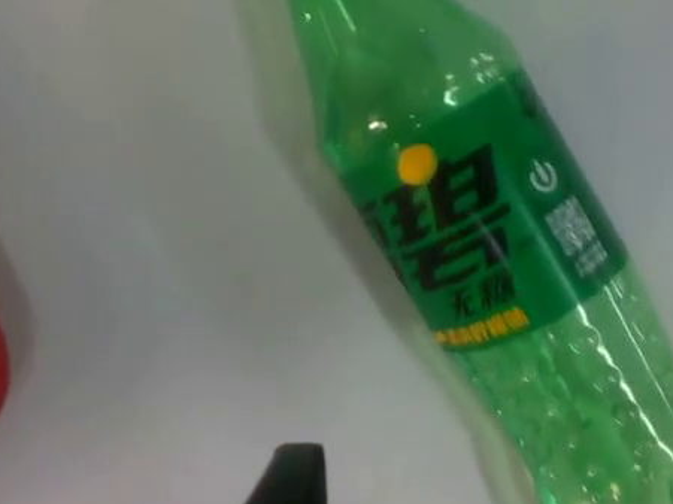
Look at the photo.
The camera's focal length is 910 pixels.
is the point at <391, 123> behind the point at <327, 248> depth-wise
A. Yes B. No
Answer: B
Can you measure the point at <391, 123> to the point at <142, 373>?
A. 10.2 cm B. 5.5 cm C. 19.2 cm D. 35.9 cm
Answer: A
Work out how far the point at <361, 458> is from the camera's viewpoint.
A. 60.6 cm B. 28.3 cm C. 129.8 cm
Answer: B
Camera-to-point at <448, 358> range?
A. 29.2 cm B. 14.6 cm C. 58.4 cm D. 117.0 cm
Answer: A
